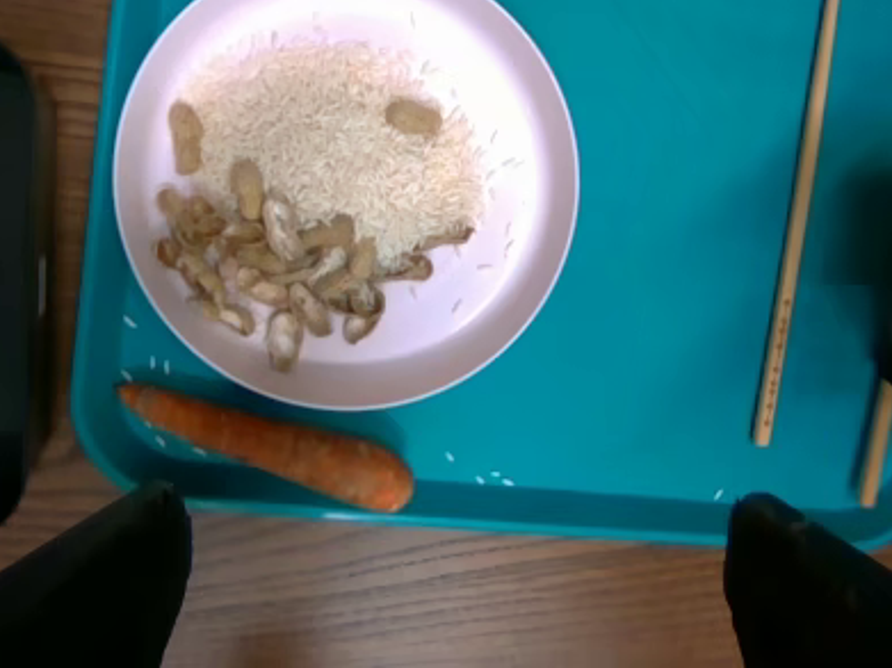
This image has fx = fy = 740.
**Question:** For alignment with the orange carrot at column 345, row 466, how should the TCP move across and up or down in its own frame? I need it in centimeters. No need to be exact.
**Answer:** left by 5 centimeters / down by 14 centimeters

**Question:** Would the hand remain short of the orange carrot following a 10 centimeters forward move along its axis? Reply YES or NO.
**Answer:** YES

